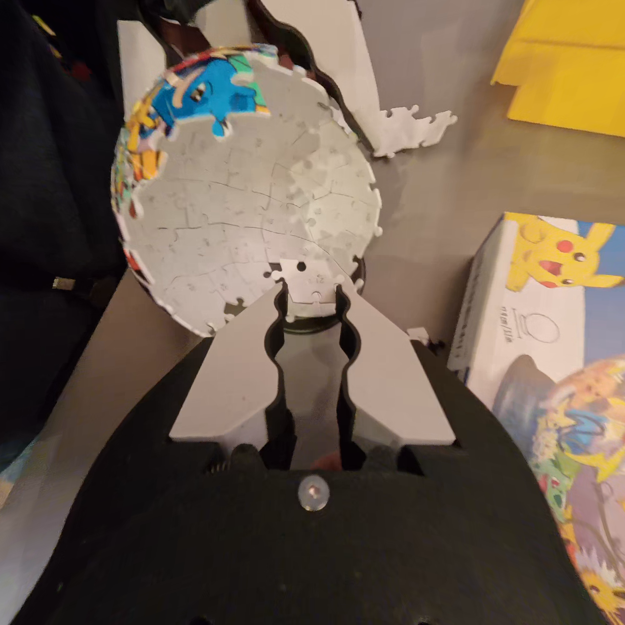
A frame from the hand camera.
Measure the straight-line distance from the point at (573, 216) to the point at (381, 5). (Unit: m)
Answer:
Approximately 0.279 metres.
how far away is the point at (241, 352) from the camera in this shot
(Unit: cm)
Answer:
Approximately 8.7 centimetres.
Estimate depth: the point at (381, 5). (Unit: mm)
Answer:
Approximately 261 millimetres.
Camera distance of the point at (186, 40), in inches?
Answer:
Approximately 5.4 inches.
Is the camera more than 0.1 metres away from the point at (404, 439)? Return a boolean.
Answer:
False
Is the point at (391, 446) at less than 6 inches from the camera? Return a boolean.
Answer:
True
